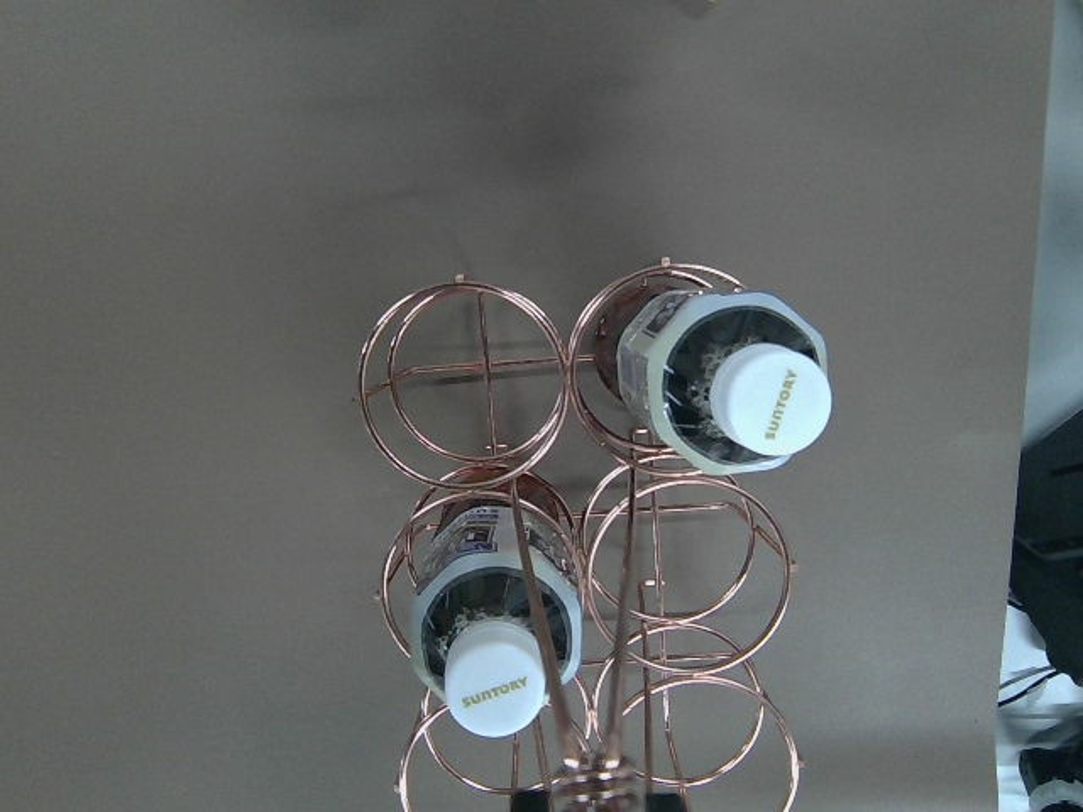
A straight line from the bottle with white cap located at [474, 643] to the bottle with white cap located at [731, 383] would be 120 millimetres long.
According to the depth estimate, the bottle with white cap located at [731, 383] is 259 millimetres from the camera.
